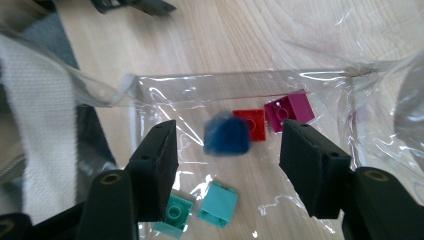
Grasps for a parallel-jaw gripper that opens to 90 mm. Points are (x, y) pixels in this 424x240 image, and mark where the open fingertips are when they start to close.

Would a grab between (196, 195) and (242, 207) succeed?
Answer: Yes

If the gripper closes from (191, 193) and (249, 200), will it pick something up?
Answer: Yes

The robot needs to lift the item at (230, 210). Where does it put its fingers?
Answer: [[191, 185], [249, 211]]

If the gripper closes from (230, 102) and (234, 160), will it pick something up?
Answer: Yes

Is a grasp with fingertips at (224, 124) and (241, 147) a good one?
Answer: No

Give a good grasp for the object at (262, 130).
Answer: [[231, 100], [238, 162]]

